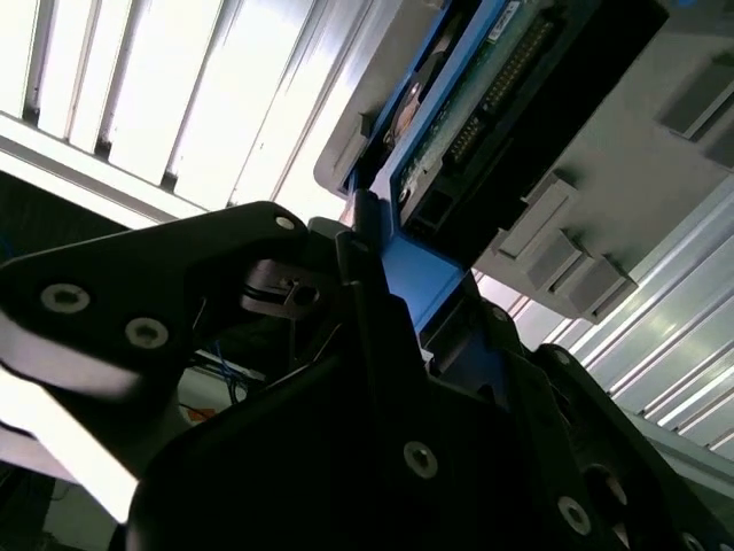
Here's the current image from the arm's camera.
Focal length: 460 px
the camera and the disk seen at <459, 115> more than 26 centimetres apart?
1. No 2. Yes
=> 1. No
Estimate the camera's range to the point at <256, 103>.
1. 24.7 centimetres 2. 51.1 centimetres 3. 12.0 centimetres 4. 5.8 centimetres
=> 1. 24.7 centimetres
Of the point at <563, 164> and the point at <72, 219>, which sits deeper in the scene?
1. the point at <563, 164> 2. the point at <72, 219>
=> 2. the point at <72, 219>
